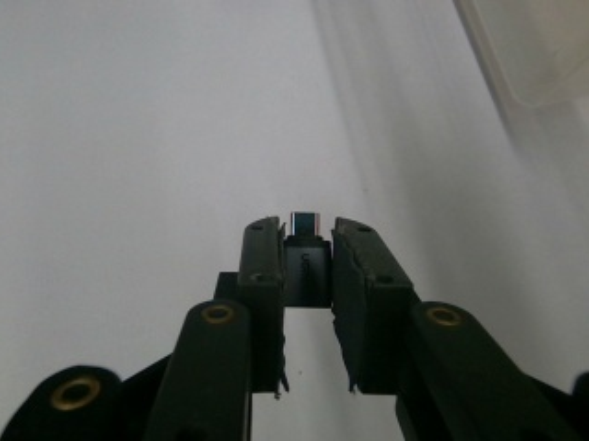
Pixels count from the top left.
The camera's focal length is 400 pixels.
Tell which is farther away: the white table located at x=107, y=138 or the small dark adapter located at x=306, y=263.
The white table is further away.
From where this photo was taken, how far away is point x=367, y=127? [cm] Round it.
It's 17cm away.
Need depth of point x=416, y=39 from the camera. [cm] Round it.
Around 18cm.
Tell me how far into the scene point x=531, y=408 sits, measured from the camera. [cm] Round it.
5cm from the camera.
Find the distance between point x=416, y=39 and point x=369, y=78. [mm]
They're about 30mm apart.
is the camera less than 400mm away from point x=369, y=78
yes
